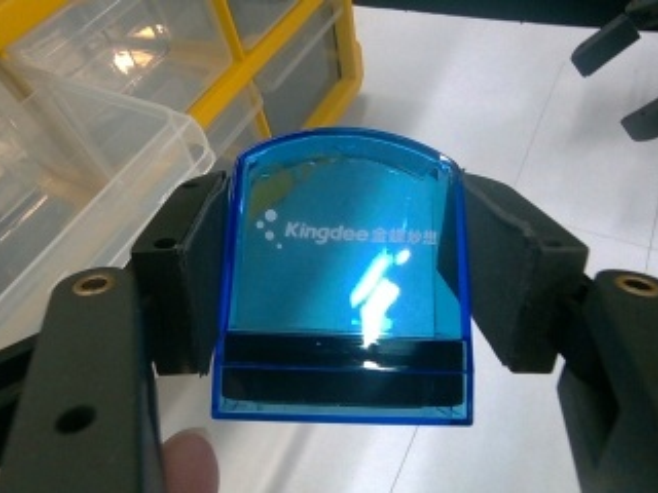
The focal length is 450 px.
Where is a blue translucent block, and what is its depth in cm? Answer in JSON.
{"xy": [344, 344], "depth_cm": 9.2}
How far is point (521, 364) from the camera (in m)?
0.088
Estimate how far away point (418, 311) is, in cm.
9.4
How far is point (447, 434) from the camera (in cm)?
24.8
